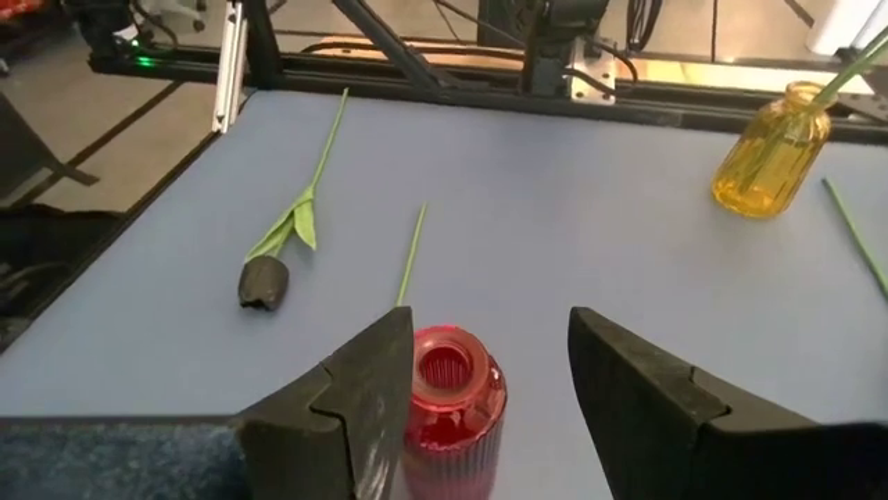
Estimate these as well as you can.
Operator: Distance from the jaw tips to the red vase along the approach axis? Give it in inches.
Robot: 1.4 inches.
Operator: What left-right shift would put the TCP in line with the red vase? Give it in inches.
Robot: Left 0.3 inches.
